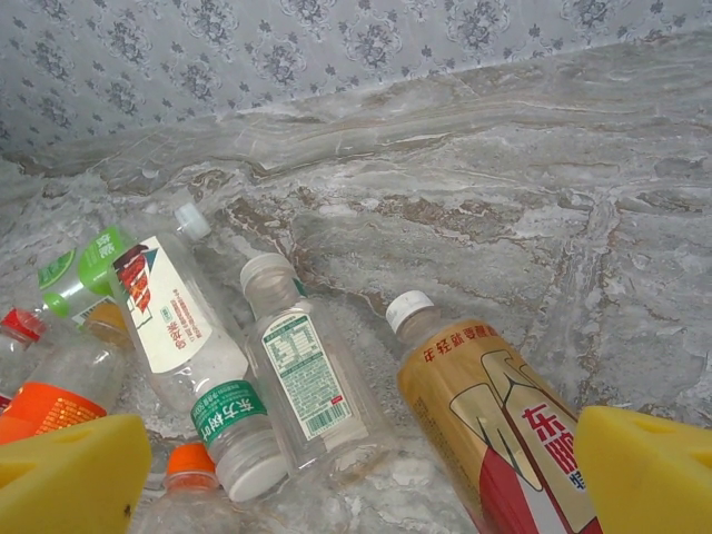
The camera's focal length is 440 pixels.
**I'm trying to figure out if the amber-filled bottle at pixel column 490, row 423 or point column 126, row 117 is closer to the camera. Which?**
The amber-filled bottle at pixel column 490, row 423, by the look of it.

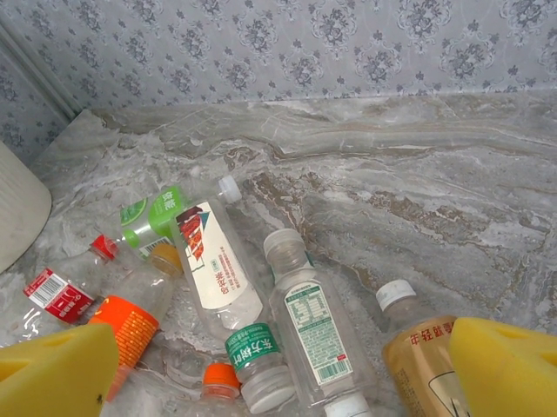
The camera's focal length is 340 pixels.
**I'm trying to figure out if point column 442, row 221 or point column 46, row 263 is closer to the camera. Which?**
Point column 442, row 221, by the look of it.

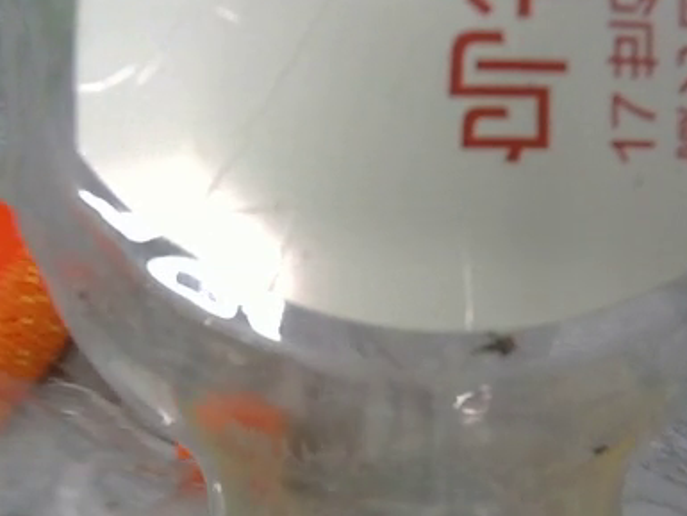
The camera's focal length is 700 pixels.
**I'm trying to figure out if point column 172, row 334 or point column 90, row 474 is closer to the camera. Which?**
Point column 172, row 334, by the look of it.

